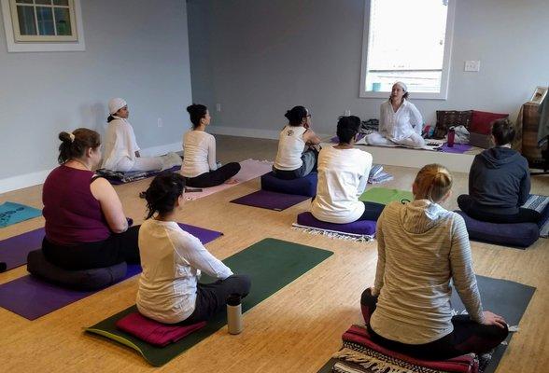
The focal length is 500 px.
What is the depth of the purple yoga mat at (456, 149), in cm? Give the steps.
Endpoints: (440, 147), (470, 149)
Real span ≈ 35.1 cm
Apparent span = √((470 - 440)² + (149 - 147)²) = 30 px
Depth = focal length · real span / apparent span = 500 · 35.1 / 30 = 585.0 cm
